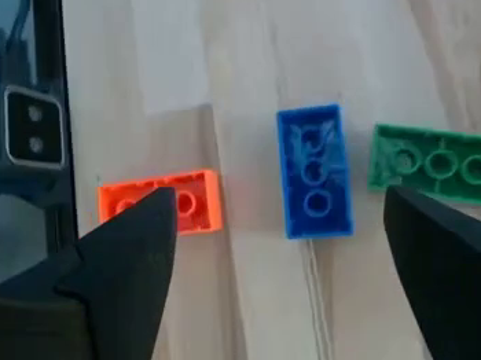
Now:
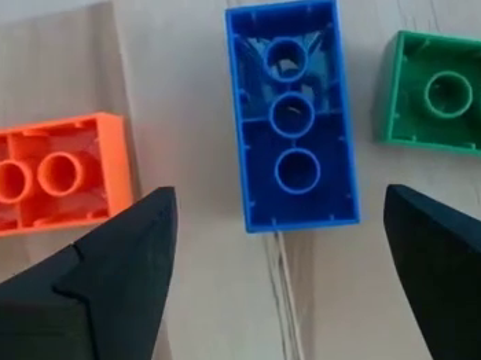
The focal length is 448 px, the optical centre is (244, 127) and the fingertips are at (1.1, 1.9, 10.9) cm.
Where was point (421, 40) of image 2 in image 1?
[387, 128]
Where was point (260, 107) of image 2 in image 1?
[297, 167]
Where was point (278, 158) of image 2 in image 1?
[306, 196]
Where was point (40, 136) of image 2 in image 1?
[172, 182]
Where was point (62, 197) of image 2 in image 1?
[183, 217]
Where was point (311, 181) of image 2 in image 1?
[325, 210]
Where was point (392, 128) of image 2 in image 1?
[373, 179]
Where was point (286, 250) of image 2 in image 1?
[315, 254]
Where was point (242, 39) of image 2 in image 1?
[287, 127]
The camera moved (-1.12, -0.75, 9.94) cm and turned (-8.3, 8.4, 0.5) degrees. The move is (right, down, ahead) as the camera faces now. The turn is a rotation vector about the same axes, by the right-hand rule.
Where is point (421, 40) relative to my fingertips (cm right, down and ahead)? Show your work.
In image 1: (387, 128)
Lens distortion: small
Without the rotation = (387, 128) rotated by (8.3, -8.4, -0.5) degrees = (318, 63)
Parallax in x = 318 − 421 = -103 px
Pixels from centre = 318 − 244 = 74 px
Depth = (focal length × move right − pixels from centre × move ahead) / parallax = (448 × (-1.12) − 74 × 9.94) / (-103) = (-501.76 − 735.56) / (-103) = -1237.32 / (-103) = 12.0 cm
Right of the camera = (x − centre x) × depth / focal length = (421 − 244) × 12.0 / 448 = 4.7 cm
Down from the camera = (y − centre y) × depth / focal length = (40 − 127) × 12.0 / 448 = -2.3 cm
From the fingertips = (right, down, depth) − fingertips = (4.7, -2.3, 12.0) − (1.1, 1.9, 10.9) = (3.6, -4.2, 1.1) cm
Would the fingertips close on that exact spot? no
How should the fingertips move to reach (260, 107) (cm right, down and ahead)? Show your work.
In image 1: (297, 167)
Lens distortion: small
Without the rotation = (297, 167) rotated by (8.3, -8.4, -0.5) degrees = (231, 102)
Parallax in x = 231 − 260 = -29 px
Pixels from centre = 231 − 244 = -13 px
Depth = (focal length × move right − pixels from centre × move ahead) / parallax = (448 × (-1.12) − (-13) × 9.94) / (-29) = (-501.76 − (-129.22)) / (-29) = -372.54 / (-29) = 12.8 cm
Right of the camera = (x − centre x) × depth / focal length = (260 − 244) × 12.8 / 448 = 0.5 cm
Down from the camera = (y − centre y) × depth / focal length = (107 − 127) × 12.8 / 448 = -0.6 cm
From the fingertips = (right, down, depth) − fingertips = (0.5, -0.6, 12.8) − (1.1, 1.9, 10.9) = (-0.6, -2.5, 1.9) cm
Would the fingertips close on that exact spot? no
